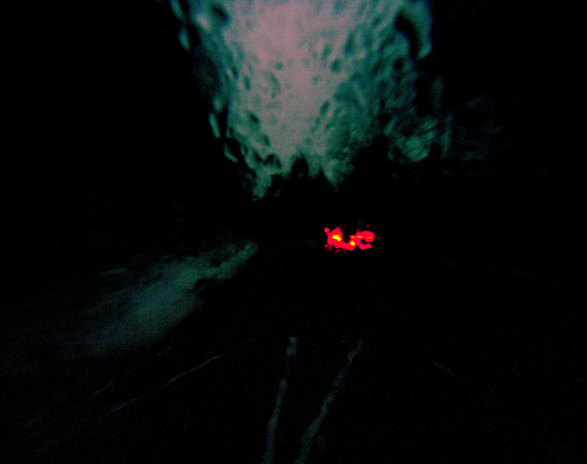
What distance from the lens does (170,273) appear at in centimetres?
610

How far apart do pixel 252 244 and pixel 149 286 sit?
23076 millimetres

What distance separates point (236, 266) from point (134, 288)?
5.33m

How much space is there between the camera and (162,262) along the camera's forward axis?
6.41 metres

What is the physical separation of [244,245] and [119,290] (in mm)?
17181

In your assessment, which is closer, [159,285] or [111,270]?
[111,270]

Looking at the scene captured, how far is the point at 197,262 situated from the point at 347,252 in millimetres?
5821

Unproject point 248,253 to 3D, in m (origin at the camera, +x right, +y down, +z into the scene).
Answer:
(-3.57, 1.50, 16.05)

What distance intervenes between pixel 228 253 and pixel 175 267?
630cm

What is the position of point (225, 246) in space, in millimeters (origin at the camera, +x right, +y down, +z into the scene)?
(-4763, 808, 14118)

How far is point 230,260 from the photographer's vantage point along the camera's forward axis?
11.4 metres

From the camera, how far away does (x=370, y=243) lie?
803 centimetres

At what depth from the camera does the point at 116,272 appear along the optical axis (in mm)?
4692

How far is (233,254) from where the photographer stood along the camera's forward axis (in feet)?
44.5

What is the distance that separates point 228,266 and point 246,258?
287 centimetres

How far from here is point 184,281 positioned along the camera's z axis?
242 inches

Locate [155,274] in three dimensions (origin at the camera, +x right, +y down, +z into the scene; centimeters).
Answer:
(-377, 108, 561)

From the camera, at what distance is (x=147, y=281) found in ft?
16.9

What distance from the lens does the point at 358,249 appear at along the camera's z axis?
803 cm

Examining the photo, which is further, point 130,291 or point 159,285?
point 159,285
